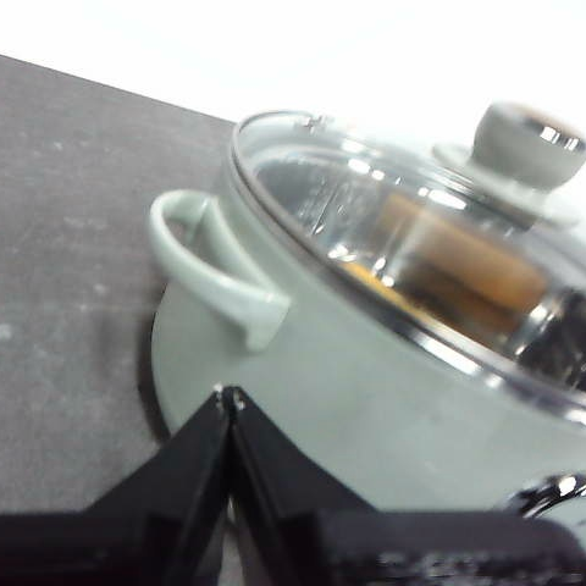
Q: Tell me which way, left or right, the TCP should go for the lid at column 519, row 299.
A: right
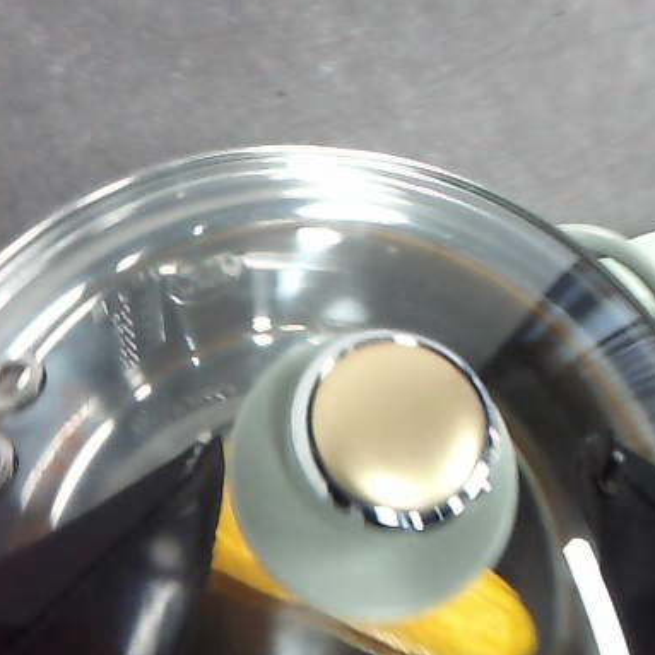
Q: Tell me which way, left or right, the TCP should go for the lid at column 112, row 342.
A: left
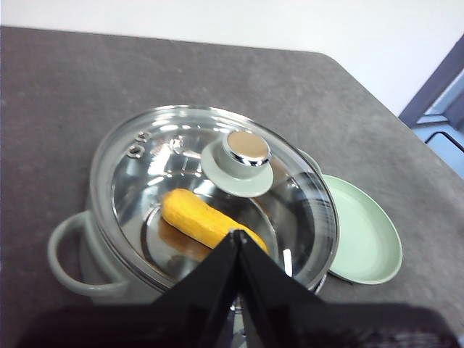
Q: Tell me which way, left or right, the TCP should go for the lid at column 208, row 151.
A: left
